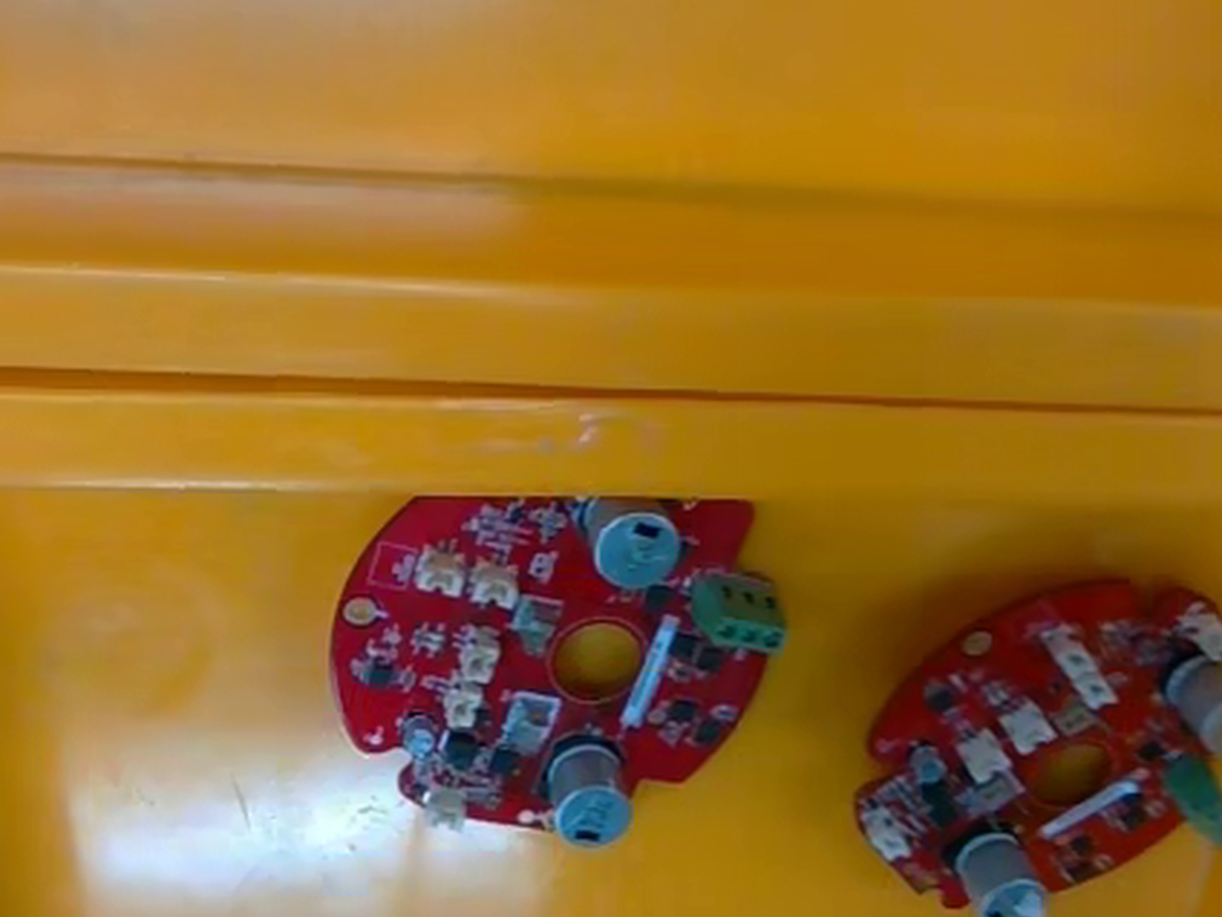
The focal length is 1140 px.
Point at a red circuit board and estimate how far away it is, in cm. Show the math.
Location: (402, 632)
Opposite edges: (332, 661), (765, 661)
Apparent span = 765 - 332 = 433 px
Physical span: about 9.0 cm
Distance = focal length * physical span / apparent span = 1140 * 9.0 / 433 = 23.7 cm
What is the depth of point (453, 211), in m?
0.190
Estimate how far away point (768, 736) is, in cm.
25.8
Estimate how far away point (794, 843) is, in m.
0.269
